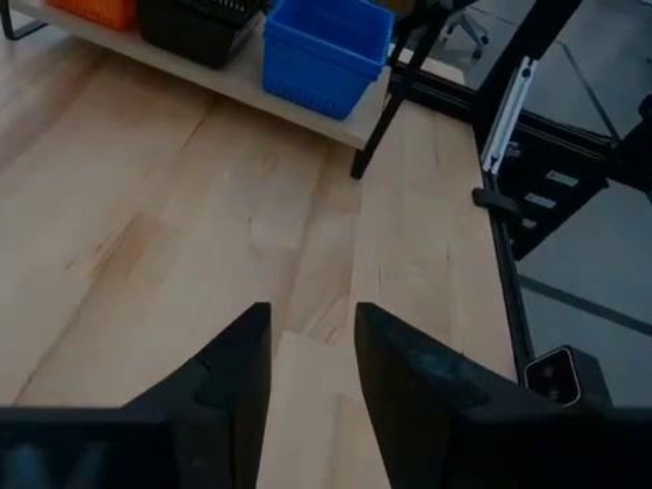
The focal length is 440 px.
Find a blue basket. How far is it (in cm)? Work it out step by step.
Location: (310, 68)
Endpoints: (265, 28), (380, 71)
Size in the image = √((380 − 265)² + (71 − 28)²) = 123 px
Actual size ≈ 11.0 cm
Distance from the camera = focal length × actual size / size in the image = 440 × 11.0 / 123 = 39.3 cm
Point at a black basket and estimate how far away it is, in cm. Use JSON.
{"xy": [201, 29], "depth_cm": 41.6}
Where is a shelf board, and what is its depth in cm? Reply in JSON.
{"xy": [235, 80], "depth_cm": 45.0}
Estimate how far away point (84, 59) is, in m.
0.479
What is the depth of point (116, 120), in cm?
42.8
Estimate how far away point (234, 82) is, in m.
0.448
